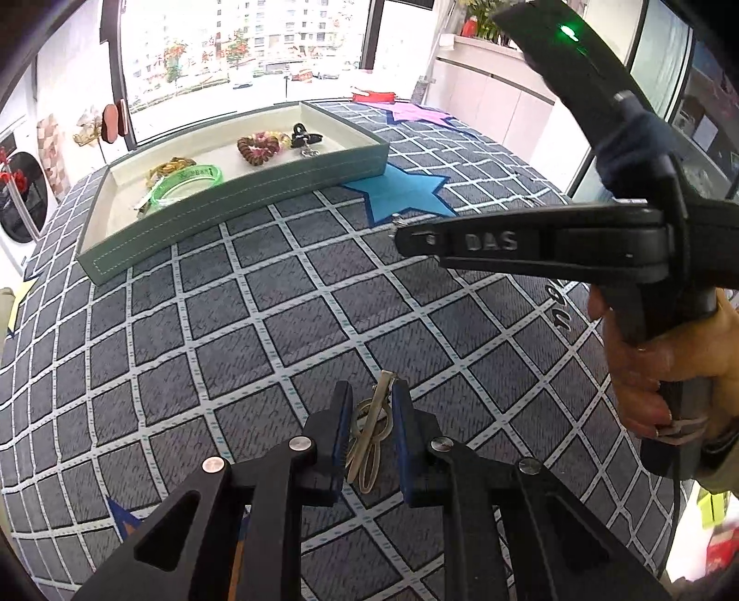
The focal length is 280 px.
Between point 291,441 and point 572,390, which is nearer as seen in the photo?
point 291,441

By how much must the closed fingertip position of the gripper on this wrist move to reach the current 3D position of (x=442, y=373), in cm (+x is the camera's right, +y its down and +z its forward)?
(3.8, -0.4, 1.7)

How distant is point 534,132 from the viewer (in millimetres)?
1125

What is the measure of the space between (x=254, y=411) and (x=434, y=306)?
118 millimetres

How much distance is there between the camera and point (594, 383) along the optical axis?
0.153m

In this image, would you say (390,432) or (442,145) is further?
(442,145)

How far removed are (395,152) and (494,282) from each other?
0.212m

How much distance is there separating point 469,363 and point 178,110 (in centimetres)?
220.5

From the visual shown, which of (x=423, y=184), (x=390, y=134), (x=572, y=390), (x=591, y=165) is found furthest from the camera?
(x=591, y=165)

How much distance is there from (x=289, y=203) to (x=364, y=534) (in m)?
0.231

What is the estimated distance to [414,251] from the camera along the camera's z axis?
6.33 inches

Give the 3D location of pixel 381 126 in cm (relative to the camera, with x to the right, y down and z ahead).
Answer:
(1.3, -27.3, 34.6)

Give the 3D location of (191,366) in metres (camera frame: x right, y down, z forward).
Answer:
(-0.096, 0.027, 0.129)

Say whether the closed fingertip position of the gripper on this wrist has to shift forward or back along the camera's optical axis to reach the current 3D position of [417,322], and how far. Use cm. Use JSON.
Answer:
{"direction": "forward", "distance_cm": 3.3}

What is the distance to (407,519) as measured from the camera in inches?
4.03

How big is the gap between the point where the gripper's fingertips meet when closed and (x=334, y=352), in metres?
0.029

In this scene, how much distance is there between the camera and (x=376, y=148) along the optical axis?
0.229m

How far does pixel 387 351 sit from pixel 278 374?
0.058 metres

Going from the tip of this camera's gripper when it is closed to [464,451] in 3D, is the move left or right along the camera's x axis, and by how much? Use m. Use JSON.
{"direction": "right", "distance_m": 0.026}

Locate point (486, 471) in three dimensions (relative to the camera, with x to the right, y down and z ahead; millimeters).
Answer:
(32, 43, 66)

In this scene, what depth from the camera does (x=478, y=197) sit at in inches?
10.38

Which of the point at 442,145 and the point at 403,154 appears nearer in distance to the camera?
the point at 403,154

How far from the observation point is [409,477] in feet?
0.218

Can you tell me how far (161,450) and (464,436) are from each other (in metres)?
0.153

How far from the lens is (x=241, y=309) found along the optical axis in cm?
15.4

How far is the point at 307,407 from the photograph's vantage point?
0.128 m

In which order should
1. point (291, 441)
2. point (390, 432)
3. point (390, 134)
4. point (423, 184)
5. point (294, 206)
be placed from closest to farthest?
point (291, 441) → point (390, 432) → point (294, 206) → point (423, 184) → point (390, 134)
